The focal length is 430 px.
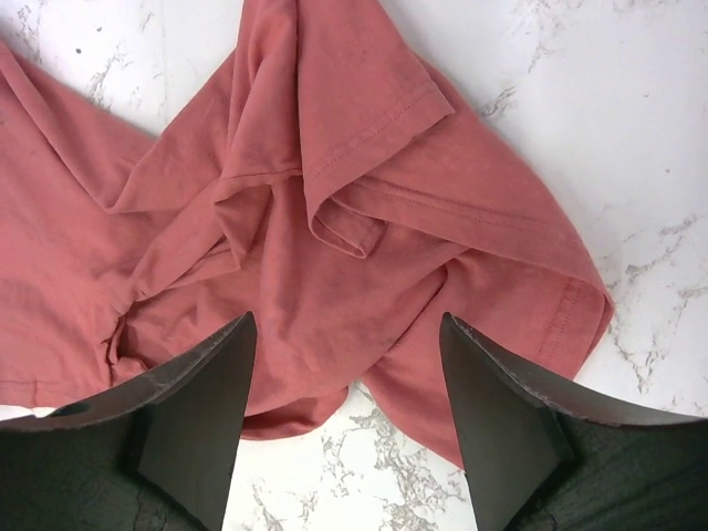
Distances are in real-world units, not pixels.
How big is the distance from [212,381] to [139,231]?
22.3 cm

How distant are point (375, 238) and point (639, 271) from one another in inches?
5.45

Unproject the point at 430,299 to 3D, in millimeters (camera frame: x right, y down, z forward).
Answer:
(44, 18, 242)

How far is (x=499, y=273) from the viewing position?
0.232 metres

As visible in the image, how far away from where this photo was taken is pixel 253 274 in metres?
0.272

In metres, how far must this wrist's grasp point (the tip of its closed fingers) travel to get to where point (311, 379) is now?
0.102

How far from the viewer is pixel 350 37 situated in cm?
22.1

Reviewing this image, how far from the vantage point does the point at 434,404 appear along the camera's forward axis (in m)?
0.251

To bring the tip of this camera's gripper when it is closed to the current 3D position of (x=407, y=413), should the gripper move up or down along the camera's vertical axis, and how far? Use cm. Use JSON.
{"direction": "down", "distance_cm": 6.4}

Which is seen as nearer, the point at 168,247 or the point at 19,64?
the point at 168,247

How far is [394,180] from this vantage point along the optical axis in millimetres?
238

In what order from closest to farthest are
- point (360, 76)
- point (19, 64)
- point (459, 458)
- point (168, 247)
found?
point (360, 76)
point (459, 458)
point (168, 247)
point (19, 64)

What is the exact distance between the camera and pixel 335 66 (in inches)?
8.75

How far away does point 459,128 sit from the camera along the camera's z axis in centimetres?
22.2

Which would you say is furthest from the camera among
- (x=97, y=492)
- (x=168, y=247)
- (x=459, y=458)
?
(x=168, y=247)

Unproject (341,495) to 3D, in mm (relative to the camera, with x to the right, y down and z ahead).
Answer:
(-7, 151, 283)

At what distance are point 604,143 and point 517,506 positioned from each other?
0.657 feet

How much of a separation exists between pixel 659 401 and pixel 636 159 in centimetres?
12.6

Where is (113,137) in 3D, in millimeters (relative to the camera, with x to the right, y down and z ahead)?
(-159, -86, 286)

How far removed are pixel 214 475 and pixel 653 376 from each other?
226 millimetres

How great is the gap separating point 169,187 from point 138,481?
0.722 ft

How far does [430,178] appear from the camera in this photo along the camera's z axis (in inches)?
9.11

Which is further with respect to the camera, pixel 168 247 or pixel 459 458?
pixel 168 247

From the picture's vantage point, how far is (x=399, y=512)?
27.3 centimetres

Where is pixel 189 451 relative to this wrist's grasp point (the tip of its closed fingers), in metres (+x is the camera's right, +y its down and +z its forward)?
(-0.032, 0.018, -0.059)

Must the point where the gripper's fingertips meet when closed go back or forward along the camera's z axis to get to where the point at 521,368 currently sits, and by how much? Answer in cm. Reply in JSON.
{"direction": "back", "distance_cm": 5.3}

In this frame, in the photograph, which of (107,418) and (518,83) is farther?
(518,83)
